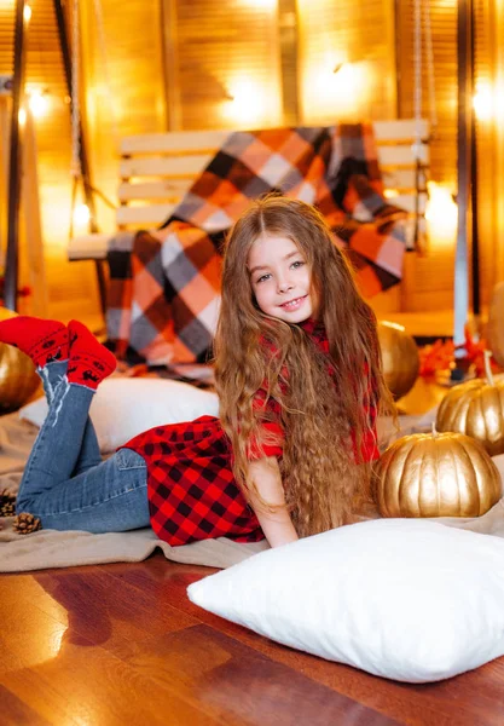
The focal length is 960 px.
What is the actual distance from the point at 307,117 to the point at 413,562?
162 inches

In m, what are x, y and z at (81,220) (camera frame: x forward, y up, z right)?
(5.11, 0.76, -0.91)

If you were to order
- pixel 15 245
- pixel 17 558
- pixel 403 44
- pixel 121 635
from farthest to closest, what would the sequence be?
1. pixel 403 44
2. pixel 15 245
3. pixel 17 558
4. pixel 121 635

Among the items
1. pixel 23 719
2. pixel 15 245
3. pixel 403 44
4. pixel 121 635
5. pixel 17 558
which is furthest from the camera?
pixel 403 44

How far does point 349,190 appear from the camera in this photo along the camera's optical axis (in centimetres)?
398

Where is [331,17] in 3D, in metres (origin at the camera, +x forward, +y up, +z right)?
(4.99, 1.80, 0.42)

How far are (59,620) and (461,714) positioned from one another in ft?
2.24

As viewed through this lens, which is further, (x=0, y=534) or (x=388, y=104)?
(x=388, y=104)

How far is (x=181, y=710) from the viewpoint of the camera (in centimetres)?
119

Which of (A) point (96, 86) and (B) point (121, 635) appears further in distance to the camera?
(A) point (96, 86)

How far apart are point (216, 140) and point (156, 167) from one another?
0.98ft

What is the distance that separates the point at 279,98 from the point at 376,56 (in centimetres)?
55

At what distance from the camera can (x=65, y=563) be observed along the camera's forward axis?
177 centimetres

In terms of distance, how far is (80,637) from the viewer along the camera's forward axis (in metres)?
1.46

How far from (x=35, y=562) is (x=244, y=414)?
504 mm

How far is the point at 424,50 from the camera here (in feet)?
16.5

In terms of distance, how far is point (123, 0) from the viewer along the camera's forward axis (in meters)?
5.14

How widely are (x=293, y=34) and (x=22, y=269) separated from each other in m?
1.91

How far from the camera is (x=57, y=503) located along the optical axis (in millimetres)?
1930

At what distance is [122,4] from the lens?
516cm

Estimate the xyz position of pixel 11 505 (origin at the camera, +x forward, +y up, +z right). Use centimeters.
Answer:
(206, -31, -52)

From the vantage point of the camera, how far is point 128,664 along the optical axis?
4.41 feet
